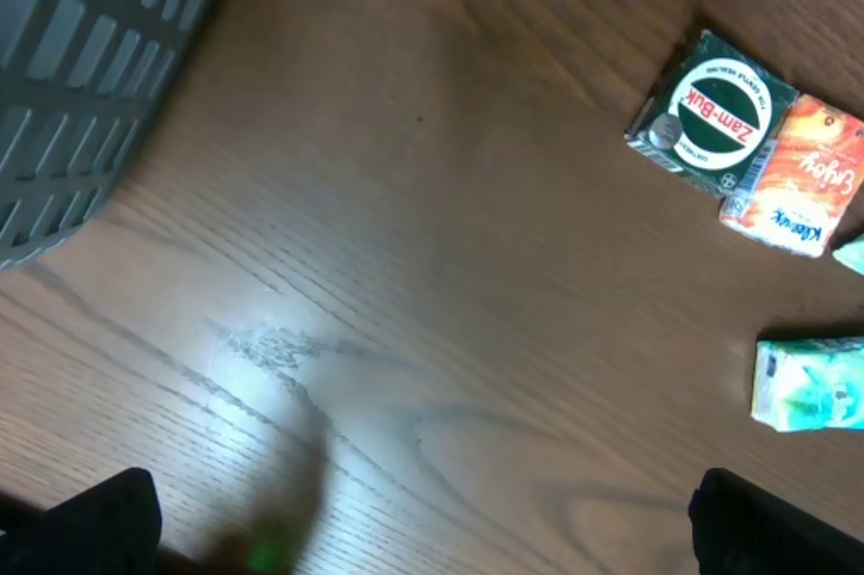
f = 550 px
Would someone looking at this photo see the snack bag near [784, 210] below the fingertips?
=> No.
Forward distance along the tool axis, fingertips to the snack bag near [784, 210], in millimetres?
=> Still 217 millimetres.
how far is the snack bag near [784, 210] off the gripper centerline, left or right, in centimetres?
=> 19.6 centimetres to the right.
